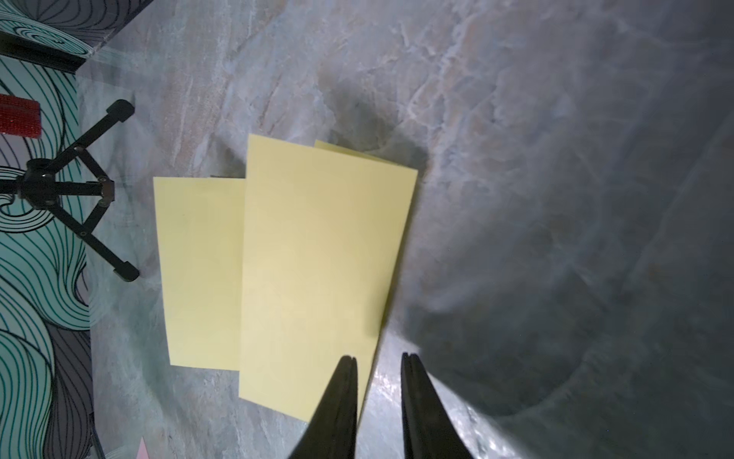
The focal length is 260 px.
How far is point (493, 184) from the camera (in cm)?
8.1
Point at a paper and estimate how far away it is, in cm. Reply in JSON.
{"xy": [200, 206], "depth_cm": 14.3}
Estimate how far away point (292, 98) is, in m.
0.128
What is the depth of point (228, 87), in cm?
16.3
